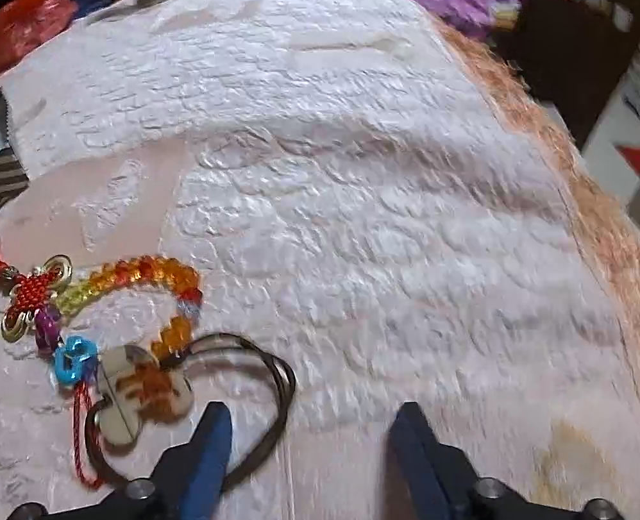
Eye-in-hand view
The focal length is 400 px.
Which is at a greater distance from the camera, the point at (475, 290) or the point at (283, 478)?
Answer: the point at (475, 290)
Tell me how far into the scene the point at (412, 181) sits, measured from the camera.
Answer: ~7.7 inches
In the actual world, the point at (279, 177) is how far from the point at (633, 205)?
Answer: ~27.4 inches
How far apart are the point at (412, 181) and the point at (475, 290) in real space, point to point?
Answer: ~2.7 inches
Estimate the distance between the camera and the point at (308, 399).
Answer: ~5.0 inches
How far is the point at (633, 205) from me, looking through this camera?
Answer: ~21.8 inches
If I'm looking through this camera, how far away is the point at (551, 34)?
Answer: ~26.0 inches
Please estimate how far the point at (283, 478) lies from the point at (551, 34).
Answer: ~37.7 inches
